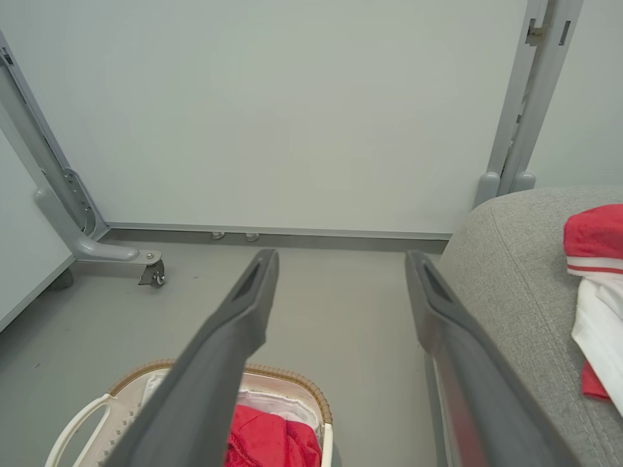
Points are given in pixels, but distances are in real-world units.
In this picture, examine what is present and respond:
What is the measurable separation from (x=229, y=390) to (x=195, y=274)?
777 millimetres

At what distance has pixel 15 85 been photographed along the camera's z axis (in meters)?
0.66

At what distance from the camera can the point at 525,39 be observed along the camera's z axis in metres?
0.48

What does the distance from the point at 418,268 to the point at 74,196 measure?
0.95 m

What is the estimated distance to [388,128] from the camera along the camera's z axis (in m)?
0.60

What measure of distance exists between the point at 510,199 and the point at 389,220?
36.0 cm

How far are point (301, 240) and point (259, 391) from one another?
476mm

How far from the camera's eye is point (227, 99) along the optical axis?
2.034 ft

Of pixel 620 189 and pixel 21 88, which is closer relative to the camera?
pixel 620 189

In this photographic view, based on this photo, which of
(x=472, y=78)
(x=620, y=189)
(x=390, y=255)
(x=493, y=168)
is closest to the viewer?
(x=620, y=189)

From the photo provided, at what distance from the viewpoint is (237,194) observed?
0.75 metres

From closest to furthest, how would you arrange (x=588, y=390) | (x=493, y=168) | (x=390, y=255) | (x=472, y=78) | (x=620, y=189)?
(x=588, y=390) < (x=620, y=189) < (x=472, y=78) < (x=493, y=168) < (x=390, y=255)

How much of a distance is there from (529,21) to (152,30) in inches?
24.79

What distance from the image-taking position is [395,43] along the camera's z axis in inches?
20.28

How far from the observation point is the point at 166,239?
928mm

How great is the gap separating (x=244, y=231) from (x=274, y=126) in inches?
11.43

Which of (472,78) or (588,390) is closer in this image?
(588,390)

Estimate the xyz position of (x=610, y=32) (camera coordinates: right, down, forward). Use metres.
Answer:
(0.471, -0.317, 0.450)

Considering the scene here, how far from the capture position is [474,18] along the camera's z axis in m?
0.48

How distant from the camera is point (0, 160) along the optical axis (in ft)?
1.97

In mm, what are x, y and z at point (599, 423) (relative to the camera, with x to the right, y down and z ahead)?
(176, 116, 177)

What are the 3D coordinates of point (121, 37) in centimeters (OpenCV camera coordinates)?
(-34.5, -35.7, 58.0)

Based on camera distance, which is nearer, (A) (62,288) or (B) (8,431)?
(B) (8,431)
